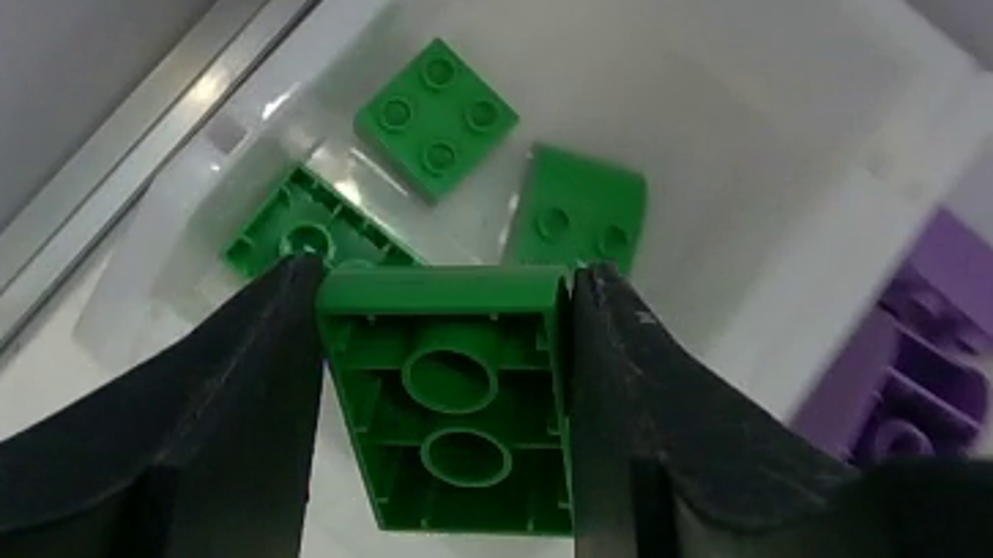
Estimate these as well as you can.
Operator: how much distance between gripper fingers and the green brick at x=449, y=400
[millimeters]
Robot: about 17 millimeters
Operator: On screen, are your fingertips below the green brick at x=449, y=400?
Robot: no
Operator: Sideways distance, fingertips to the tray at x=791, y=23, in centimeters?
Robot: right 8.5 centimeters
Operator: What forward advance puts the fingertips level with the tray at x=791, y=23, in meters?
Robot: about 0.119 meters
